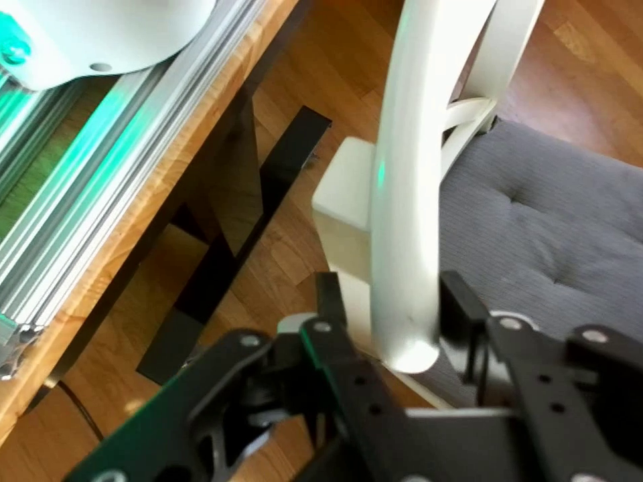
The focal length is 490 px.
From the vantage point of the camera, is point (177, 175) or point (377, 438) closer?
point (377, 438)

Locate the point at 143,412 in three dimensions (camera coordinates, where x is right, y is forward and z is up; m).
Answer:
(-0.035, 0.094, -0.033)

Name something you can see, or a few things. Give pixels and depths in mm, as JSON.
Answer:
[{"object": "chair", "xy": [490, 201], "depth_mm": 647}, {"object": "grey tufted seat", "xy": [591, 221], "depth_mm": 663}, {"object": "aluminium-railed bench", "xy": [151, 181], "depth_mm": 337}]

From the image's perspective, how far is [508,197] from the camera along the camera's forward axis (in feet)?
2.143

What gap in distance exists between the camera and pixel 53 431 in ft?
3.240

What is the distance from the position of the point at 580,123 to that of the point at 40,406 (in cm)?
145.1

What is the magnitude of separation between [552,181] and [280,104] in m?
0.714

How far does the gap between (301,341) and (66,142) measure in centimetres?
29.2

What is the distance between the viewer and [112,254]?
0.328 metres

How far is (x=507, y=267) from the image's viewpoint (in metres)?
0.622

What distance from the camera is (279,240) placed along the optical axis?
110.9cm

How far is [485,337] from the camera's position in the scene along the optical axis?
0.132m

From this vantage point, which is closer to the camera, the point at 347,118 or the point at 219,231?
the point at 219,231

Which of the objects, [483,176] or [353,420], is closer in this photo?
[353,420]

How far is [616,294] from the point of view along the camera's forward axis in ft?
2.080

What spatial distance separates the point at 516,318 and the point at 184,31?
10.95 inches

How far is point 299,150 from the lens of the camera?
40.53 inches

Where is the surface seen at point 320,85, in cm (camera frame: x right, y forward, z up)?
(-0.3, 120.8, 38.2)
